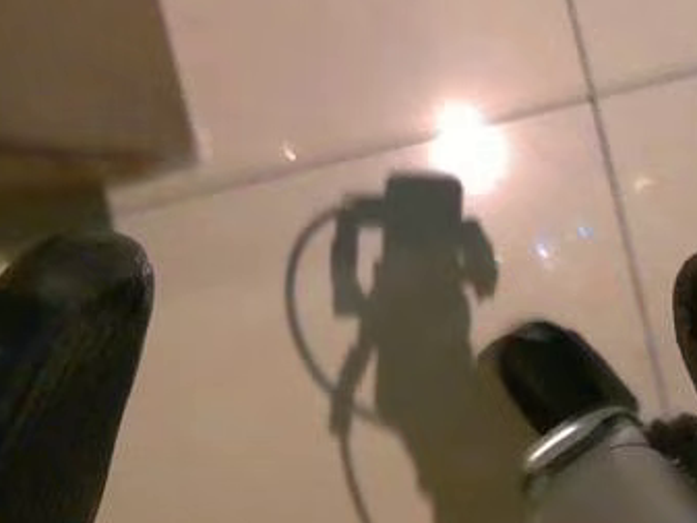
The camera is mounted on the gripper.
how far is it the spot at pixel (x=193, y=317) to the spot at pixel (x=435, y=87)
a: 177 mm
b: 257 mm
b
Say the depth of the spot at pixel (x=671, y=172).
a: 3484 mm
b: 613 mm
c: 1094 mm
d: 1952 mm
b
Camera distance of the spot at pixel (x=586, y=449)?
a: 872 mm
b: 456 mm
b
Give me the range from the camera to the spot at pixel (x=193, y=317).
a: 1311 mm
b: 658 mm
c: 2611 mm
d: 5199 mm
b
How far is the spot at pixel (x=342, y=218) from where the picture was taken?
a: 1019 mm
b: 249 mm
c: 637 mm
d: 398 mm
c
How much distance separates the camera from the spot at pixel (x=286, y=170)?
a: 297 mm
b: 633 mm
b
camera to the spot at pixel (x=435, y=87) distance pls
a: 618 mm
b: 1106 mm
a
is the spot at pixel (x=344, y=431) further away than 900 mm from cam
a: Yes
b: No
b
